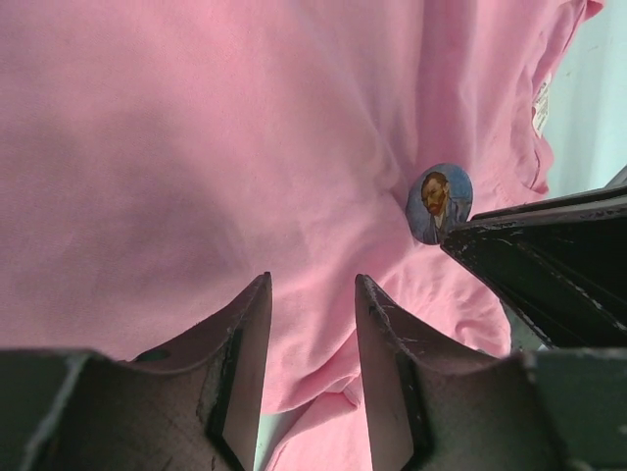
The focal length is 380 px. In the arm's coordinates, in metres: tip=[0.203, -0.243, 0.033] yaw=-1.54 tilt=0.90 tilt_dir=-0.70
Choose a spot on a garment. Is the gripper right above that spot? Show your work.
Garment: pixel (194, 147)
Going straight down, the gripper lands at: (279, 269)
Offset right in the image: about -0.034 m
Offset up in the image: about 0.052 m
Image right, in the arm's axes = (cos(yaw), sin(yaw)) = (cos(-1.54), sin(-1.54)) = (0.031, -1.000)
Image up, in the arm's axes = (-sin(yaw), cos(yaw)) = (1.000, 0.031)
Move = offset right * image right + offset up * image up = -0.034 * (0.031, -1.000) + 0.052 * (1.000, 0.031) = (0.051, 0.036) m
Target = tip + move = (0.203, -0.243) + (0.051, 0.036) = (0.254, -0.207) m
Distance to move = sqrt(0.051^2 + 0.036^2) = 0.062 m
Lined up (within 0.02 m)? 0.062 >= 0.02, so no
